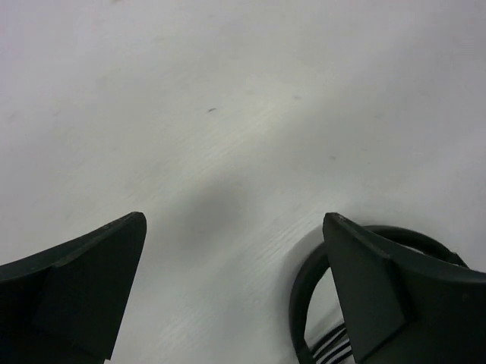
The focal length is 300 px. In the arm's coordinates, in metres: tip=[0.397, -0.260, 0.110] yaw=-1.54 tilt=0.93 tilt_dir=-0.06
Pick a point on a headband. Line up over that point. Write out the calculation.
Headband: pixel (302, 296)
Where the gripper would land: (223, 210)
Offset right in the image ≈ 0.063 m
Offset up in the image ≈ -0.070 m
Image right, in the arm's axes = (cos(yaw), sin(yaw)) = (cos(-1.54), sin(-1.54)) = (0.031, -1.000)
Image up, in the arm's axes = (-sin(yaw), cos(yaw)) = (1.000, 0.031)
Move = offset right · image right + offset up · image up = 0.063 · (0.031, -1.000) + (-0.070) · (1.000, 0.031) = (-0.068, -0.065) m
Goal = tip + move = (0.397, -0.260) + (-0.068, -0.065) = (0.329, -0.325) m
Length of the move = √((-0.068)² + (-0.065)²) = 0.094 m
Already lined up (within 0.02 m)? 0.094 ≥ 0.02, so no
